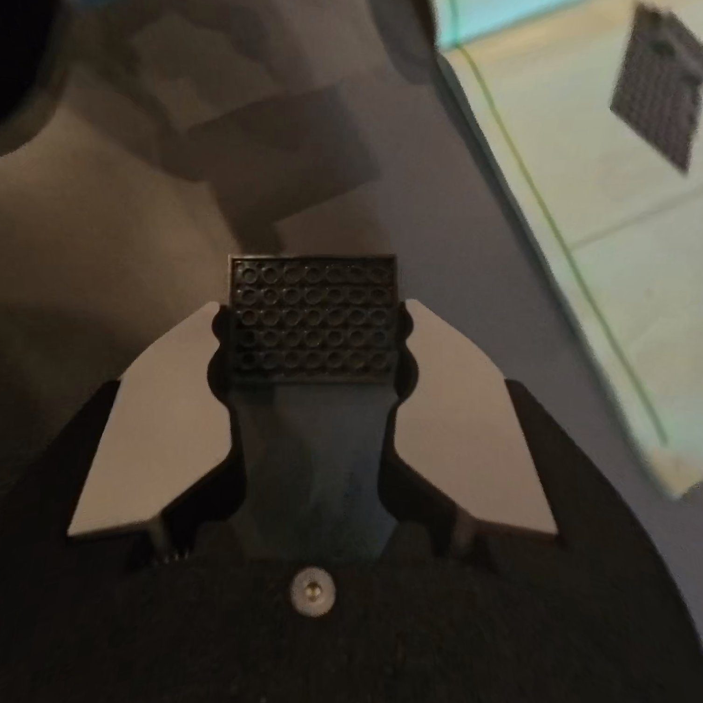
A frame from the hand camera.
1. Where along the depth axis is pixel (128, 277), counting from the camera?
about 13.9 cm
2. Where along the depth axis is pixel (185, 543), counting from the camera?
about 6.7 cm
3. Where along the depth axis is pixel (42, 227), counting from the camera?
about 13.5 cm
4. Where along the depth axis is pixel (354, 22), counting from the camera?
about 15.8 cm
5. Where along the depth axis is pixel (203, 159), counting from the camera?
about 14.6 cm
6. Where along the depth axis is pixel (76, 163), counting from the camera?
about 13.8 cm
